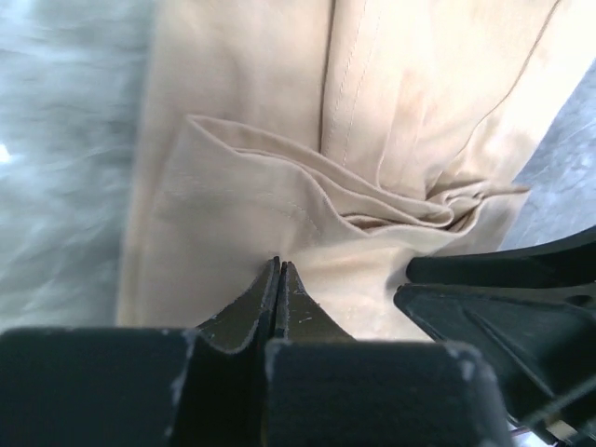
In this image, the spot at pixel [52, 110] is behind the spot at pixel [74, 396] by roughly 7cm.
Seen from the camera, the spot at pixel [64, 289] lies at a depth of 13cm.
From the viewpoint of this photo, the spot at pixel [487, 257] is 20cm away.
